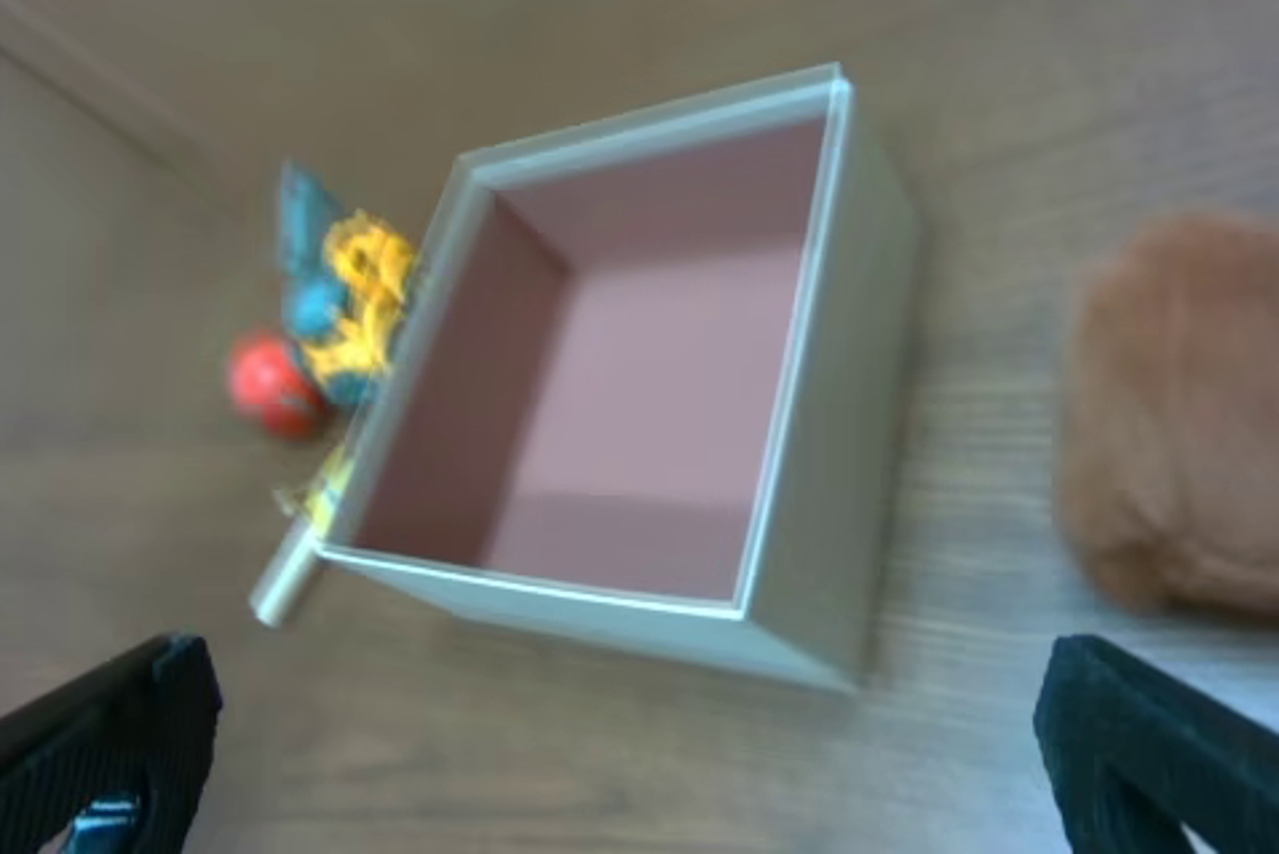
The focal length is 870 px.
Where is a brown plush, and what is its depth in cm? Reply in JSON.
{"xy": [1240, 488], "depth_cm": 20.2}
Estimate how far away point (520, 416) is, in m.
0.432
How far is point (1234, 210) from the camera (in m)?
0.304
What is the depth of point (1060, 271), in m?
0.329
